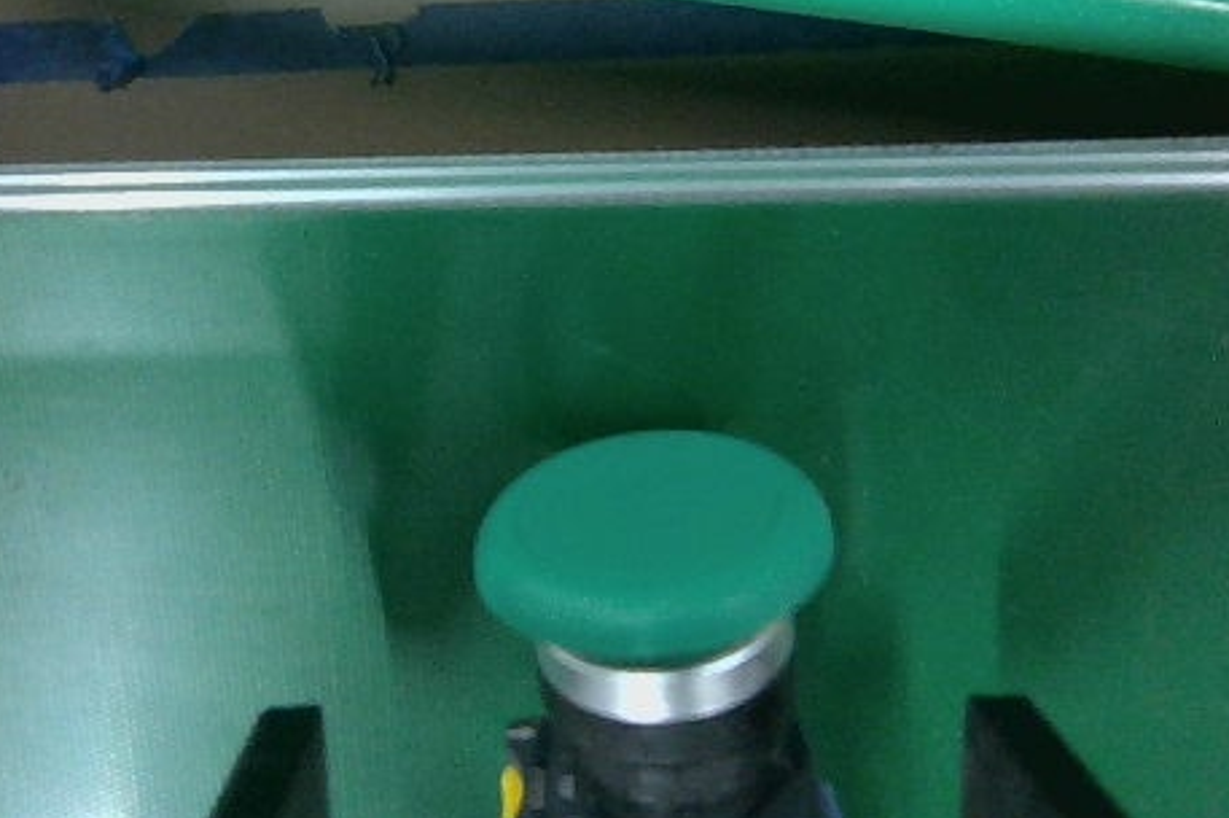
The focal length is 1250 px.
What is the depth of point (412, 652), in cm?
16.1
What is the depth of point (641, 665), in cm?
13.3
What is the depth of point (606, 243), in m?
0.146
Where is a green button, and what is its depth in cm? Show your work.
Position in the image: (657, 544)
Edge pixels: (478, 557), (833, 538)
Apparent size = sqrt((833 - 478)**2 + (557 - 538)**2) = 356 px
Actual size ~ 4.0 cm
Depth = focal length * actual size / apparent size = 1250 * 4.0 / 356 = 14.0 cm
